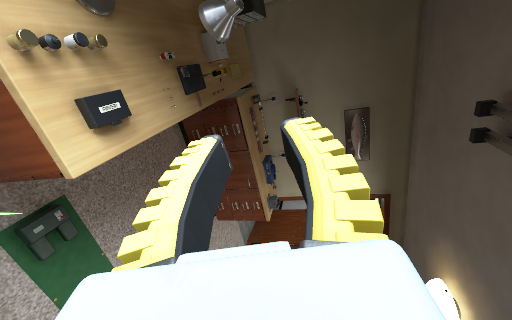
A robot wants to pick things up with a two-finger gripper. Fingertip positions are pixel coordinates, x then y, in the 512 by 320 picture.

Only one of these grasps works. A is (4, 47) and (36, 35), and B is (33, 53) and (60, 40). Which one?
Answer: A

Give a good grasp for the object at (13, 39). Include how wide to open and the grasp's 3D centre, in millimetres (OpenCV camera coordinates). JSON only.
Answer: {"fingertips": [[8, 27], [33, 53]], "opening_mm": 58, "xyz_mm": [-548, -277, 512]}

